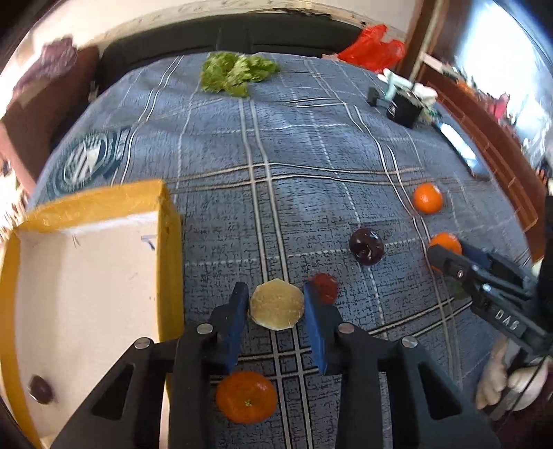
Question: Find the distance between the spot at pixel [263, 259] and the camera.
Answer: That's 15.2 cm.

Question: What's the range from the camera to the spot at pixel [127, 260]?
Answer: 13.6 cm, roughly.

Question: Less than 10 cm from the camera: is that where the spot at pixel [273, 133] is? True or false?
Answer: False.

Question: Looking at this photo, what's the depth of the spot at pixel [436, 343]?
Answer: 12.6 cm from the camera.

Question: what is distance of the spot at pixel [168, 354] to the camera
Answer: Looks like 6.3 cm.

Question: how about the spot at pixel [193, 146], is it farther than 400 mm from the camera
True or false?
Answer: False.

